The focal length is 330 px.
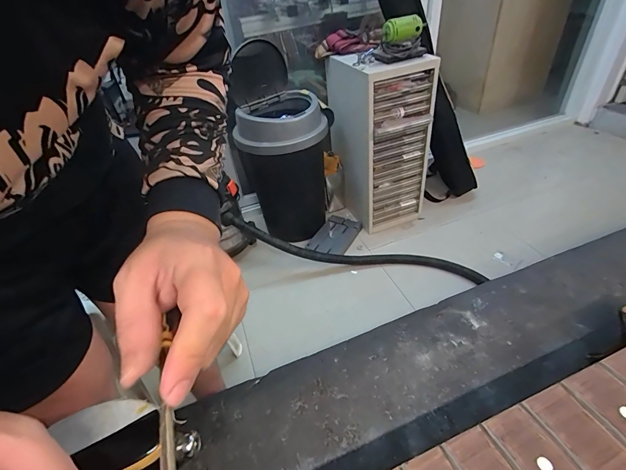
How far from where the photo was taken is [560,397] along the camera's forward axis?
6.79 inches

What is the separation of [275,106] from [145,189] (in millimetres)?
1276

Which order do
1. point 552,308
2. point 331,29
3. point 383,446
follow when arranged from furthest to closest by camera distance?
1. point 331,29
2. point 552,308
3. point 383,446

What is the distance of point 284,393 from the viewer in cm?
26.2

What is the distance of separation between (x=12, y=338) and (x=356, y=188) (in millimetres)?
1306

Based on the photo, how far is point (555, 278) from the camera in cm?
32.2

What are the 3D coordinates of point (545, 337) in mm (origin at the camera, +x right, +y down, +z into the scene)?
(192, 84, 274)

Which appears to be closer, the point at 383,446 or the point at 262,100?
the point at 383,446

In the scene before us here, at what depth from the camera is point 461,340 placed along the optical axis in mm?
280

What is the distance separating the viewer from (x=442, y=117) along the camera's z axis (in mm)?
1557

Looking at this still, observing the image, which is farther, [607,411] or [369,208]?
[369,208]

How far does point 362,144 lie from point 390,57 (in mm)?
318

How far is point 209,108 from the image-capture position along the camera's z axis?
354 mm

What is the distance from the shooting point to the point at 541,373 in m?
0.252

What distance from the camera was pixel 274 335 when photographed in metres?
1.386

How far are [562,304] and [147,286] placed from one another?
34.3 cm

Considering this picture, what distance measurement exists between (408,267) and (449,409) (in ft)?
3.736

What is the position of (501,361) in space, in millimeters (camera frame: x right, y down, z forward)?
(149, 100, 262)

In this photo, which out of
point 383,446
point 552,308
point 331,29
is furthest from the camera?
point 331,29

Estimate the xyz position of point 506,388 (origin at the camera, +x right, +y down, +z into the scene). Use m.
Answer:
(0.142, 0.113, 0.245)

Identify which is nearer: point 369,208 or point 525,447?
point 525,447

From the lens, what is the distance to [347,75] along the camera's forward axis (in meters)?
1.245

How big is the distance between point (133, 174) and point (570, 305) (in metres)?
0.564
